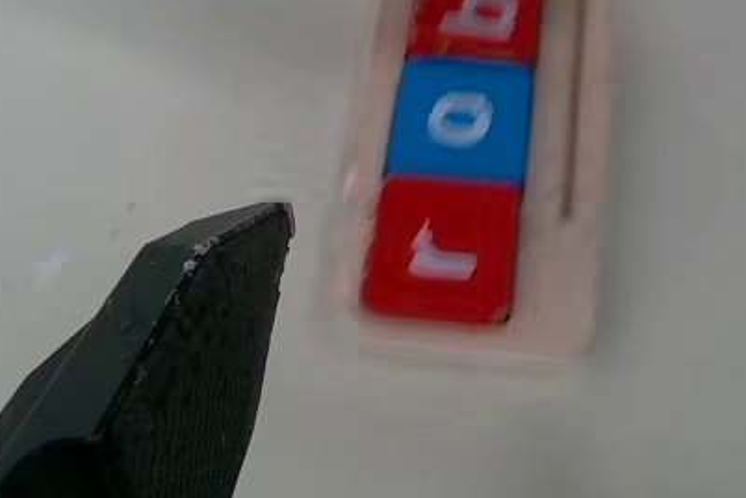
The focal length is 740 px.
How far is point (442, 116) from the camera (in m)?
0.167
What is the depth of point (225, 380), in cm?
7.6
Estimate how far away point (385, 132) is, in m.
0.174
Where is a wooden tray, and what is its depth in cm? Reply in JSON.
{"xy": [574, 287], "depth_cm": 15.5}
